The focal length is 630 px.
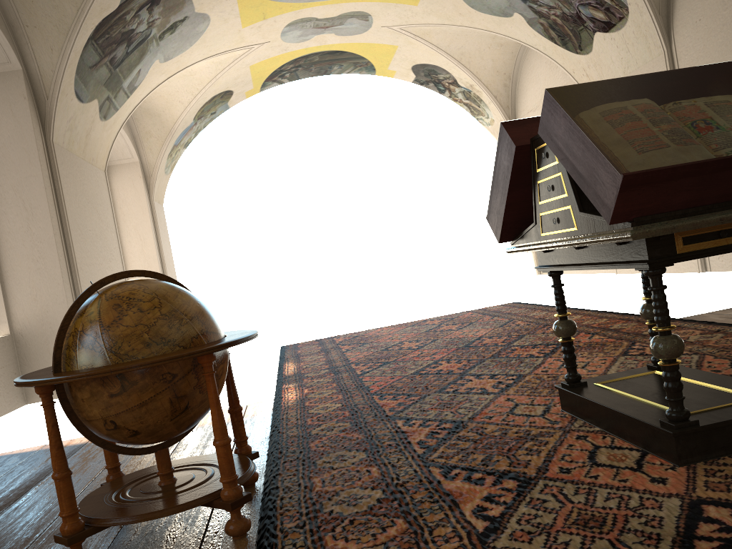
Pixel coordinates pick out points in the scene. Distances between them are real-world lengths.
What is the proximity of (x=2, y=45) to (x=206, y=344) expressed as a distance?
8.93 m

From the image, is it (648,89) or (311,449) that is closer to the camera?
(648,89)

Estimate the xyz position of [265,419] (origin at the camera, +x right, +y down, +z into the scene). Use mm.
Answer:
(-929, 1222, 5864)

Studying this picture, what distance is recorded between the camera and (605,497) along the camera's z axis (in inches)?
112

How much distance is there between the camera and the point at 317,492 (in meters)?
3.58

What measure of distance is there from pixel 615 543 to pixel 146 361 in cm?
213

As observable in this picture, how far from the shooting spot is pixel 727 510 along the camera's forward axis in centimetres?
252

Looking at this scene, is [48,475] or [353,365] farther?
[353,365]

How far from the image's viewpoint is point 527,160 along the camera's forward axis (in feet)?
12.7

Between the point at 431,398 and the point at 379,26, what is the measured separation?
13.7m

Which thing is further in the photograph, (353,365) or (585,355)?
(353,365)

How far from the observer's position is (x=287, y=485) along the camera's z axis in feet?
12.4

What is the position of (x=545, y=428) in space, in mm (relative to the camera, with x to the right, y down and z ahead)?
(1135, 896, 4018)

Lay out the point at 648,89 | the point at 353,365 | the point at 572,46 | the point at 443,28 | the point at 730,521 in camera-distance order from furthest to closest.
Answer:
the point at 443,28 > the point at 572,46 > the point at 353,365 > the point at 648,89 > the point at 730,521

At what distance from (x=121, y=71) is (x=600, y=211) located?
11.7 metres

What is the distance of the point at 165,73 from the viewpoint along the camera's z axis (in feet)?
46.9

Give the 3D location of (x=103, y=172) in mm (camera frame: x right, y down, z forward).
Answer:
(-5562, -2425, 13419)

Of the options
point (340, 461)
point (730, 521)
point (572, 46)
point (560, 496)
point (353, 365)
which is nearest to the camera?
point (730, 521)

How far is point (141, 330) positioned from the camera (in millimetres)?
3134

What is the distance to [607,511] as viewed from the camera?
271 centimetres

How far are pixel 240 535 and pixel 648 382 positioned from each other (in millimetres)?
2634

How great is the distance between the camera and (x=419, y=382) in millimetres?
6155

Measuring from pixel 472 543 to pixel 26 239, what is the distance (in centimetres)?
962
